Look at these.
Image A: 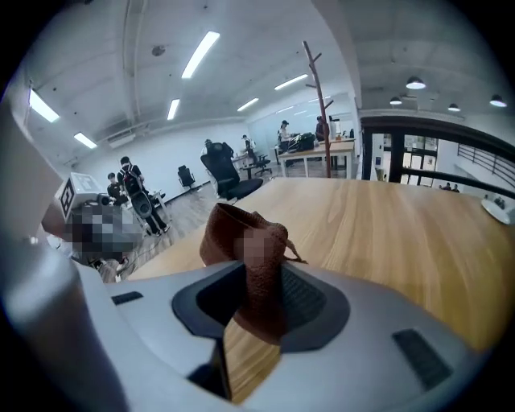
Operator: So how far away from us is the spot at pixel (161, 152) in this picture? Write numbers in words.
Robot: Twelve feet
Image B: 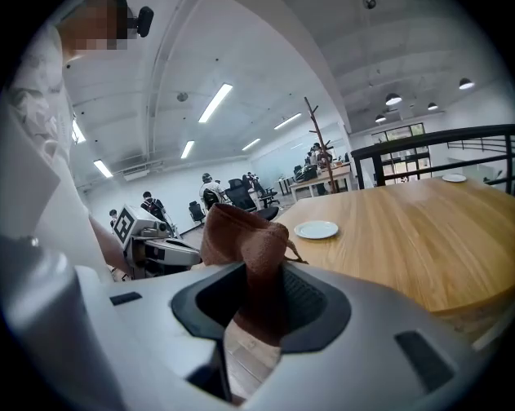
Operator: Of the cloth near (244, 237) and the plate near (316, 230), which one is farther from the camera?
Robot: The plate
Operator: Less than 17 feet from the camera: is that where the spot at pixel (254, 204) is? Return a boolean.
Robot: True
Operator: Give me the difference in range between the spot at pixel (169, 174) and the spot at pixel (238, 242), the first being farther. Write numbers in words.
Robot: Fifteen feet
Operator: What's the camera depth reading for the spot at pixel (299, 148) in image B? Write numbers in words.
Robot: Sixteen feet
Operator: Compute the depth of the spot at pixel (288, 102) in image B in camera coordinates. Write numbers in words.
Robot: Twelve feet
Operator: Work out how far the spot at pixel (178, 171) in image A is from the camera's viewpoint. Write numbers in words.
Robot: Fourteen feet
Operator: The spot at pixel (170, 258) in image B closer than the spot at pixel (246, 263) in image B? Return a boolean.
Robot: False
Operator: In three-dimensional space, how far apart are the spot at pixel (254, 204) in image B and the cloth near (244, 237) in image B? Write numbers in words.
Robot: Seven feet
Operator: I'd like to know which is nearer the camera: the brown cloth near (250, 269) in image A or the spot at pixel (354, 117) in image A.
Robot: The brown cloth near (250, 269) in image A
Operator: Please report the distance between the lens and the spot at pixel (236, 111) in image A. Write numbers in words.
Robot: Seventeen feet
